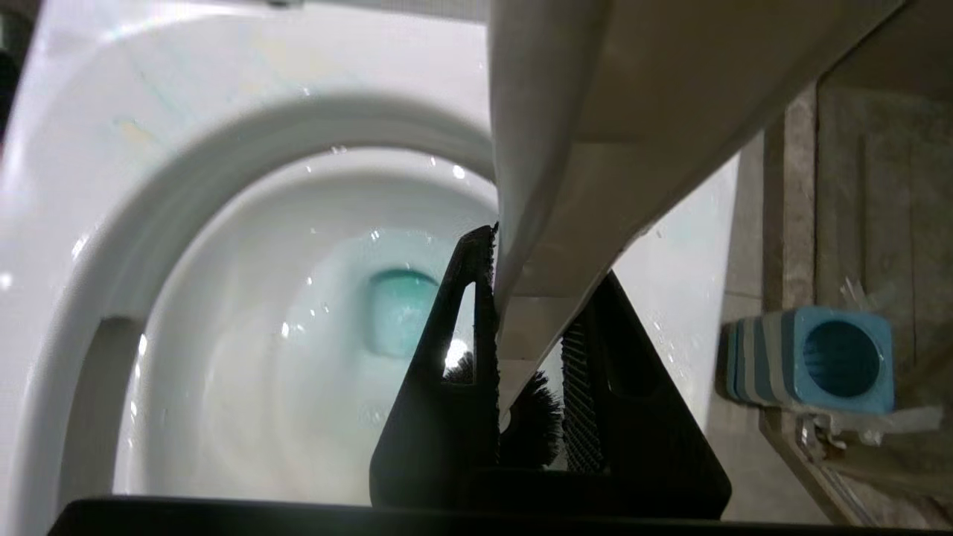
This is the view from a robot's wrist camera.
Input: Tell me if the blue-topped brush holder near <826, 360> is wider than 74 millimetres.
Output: yes
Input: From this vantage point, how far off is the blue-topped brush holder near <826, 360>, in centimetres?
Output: 48.8 centimetres
